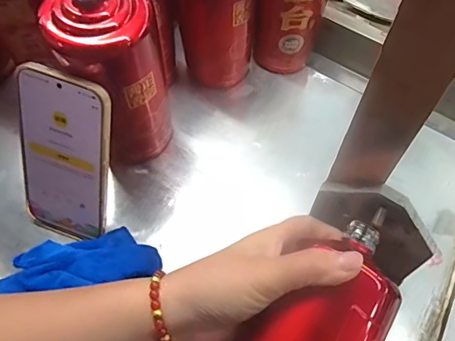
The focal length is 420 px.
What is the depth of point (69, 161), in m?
0.349
